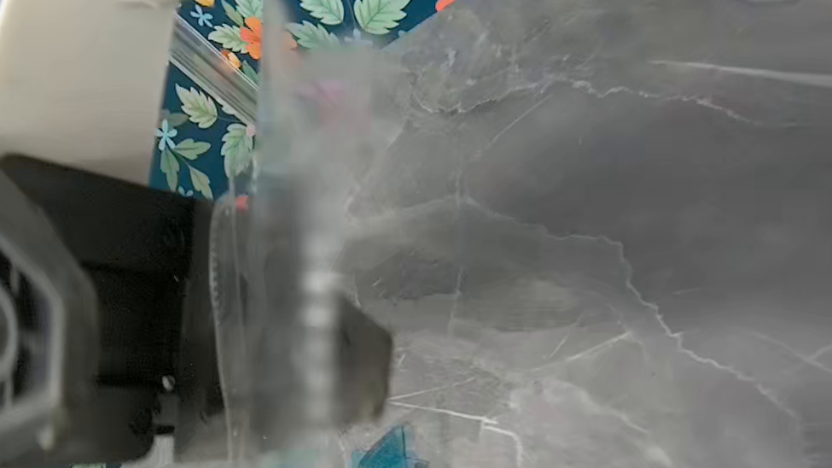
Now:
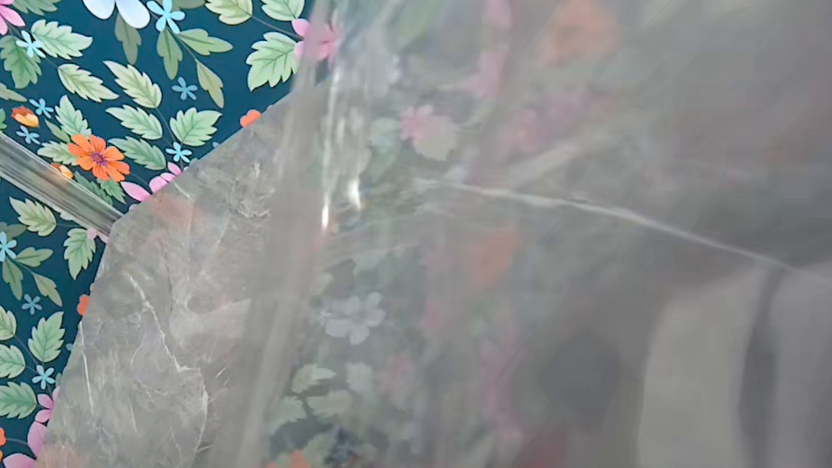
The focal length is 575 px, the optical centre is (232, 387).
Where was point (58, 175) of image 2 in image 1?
[226, 64]
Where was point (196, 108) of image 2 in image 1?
out of view
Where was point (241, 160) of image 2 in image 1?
[434, 48]
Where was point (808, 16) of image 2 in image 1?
out of view
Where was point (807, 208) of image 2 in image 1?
out of view
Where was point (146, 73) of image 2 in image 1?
out of view
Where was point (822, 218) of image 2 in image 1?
out of view
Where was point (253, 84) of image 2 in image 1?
out of view
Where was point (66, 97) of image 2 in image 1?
out of view
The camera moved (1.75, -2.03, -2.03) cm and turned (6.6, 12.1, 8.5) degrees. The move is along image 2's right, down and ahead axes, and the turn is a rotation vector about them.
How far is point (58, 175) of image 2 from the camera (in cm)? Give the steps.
In image 1: (226, 64)
Lens distortion: small, but non-square pixels can throw off triangulation
Depth ≈ 86.8 cm
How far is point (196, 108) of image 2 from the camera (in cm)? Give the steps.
In image 1: out of view, so can't triangulate
Depth ≈ 67.6 cm
